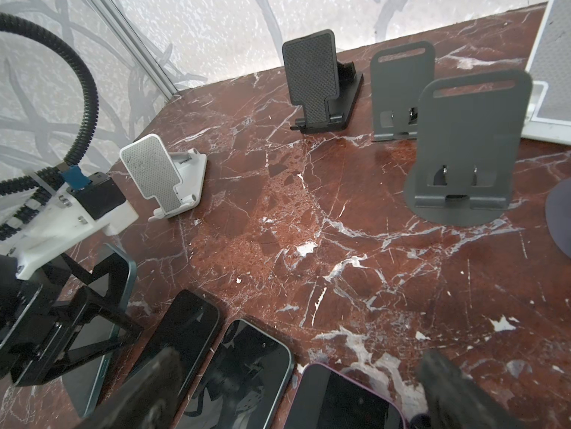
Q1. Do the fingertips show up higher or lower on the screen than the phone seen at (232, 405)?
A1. In the photo, the fingertips appear higher than the phone seen at (232, 405).

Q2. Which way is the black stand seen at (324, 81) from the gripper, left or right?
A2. Right.

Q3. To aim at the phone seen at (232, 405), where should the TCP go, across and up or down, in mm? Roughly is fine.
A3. Translate 47mm to the left and 119mm down.

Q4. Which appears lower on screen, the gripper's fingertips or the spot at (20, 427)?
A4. In the shot, the spot at (20, 427) appears lower than the gripper's fingertips.

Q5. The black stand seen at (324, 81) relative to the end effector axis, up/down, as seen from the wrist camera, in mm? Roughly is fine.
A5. It's 86mm up.

